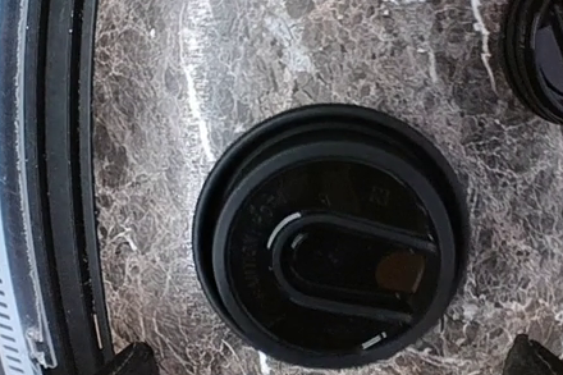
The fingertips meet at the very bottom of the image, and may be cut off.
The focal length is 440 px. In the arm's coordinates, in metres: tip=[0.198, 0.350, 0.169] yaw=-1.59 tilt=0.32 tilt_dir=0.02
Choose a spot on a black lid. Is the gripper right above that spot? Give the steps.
Black lid: at (333, 232)
Going straight down, the gripper lands at: (335, 314)
Error right in the picture: about 0.000 m
Error up in the picture: about 0.025 m
Picture right, in the arm's axes = (cos(yaw), sin(yaw)) = (cos(-1.59), sin(-1.59)) = (-0.019, -1.000)
Picture up, in the arm's axes = (-sin(yaw), cos(yaw)) = (1.000, -0.019)
Move = error right * picture right + error up * picture up = 0.000 * (-0.019, -1.000) + 0.025 * (1.000, -0.019) = (0.025, 0.000) m
New position = tip + move = (0.198, 0.350) + (0.025, 0.000) = (0.223, 0.350) m
Distance to move = sqrt(0.025^2 + 0.000^2) = 0.025 m
Lined up (within 0.02 m)? 0.025 >= 0.02, so no
